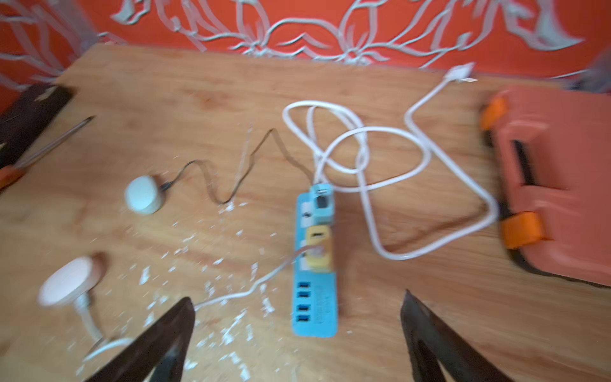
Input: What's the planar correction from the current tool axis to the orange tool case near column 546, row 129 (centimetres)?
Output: 34.0 cm right, 2.2 cm up
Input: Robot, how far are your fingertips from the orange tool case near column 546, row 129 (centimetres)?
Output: about 41.4 cm
